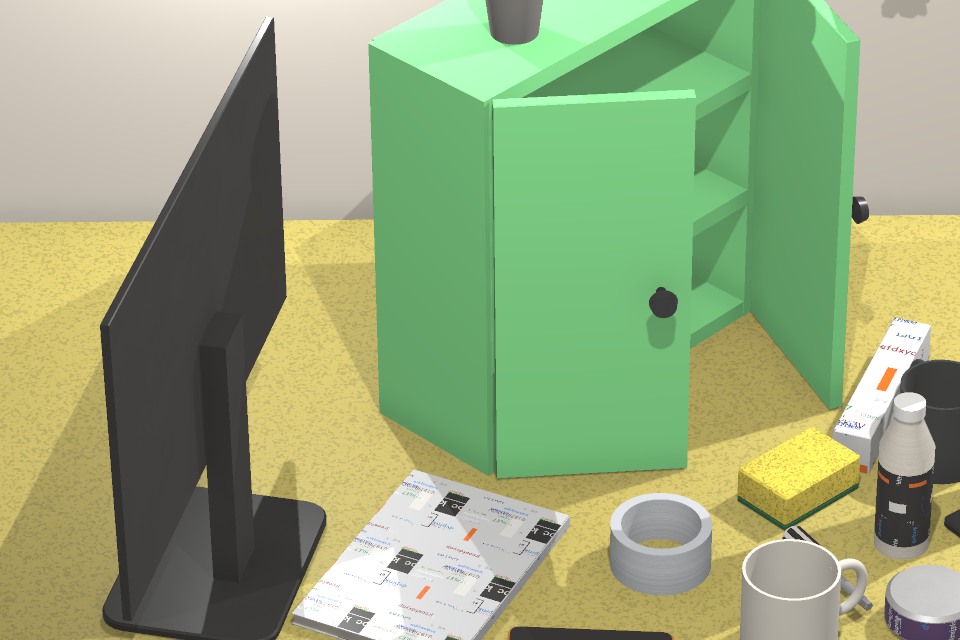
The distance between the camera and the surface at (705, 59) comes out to four hundred five centimetres.
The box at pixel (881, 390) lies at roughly four hundred one centimetres from the camera.
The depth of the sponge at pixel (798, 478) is three hundred ninety centimetres.
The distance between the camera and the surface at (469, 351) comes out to three hundred ninety-one centimetres.
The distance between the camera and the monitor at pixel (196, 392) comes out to three hundred sixty-nine centimetres.
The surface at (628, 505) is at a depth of three hundred eighty-five centimetres.
